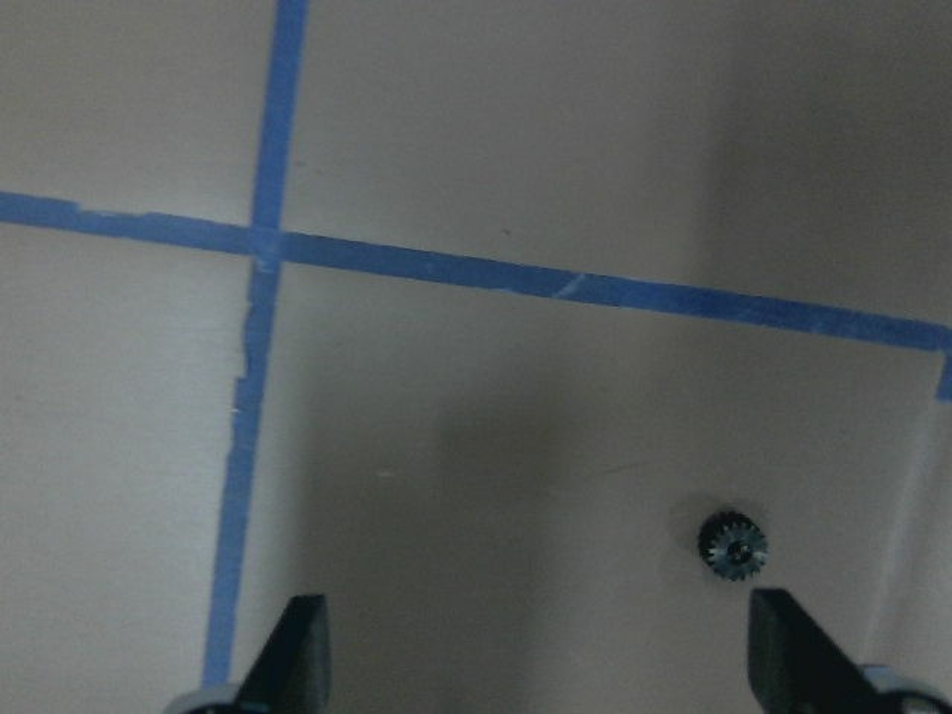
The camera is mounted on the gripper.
<question>I'm aiming for the small black toothed bearing gear: left or right from here?</question>
<answer>right</answer>
<question>remaining TCP advance to the small black toothed bearing gear?</question>
<answer>7.1 centimetres</answer>
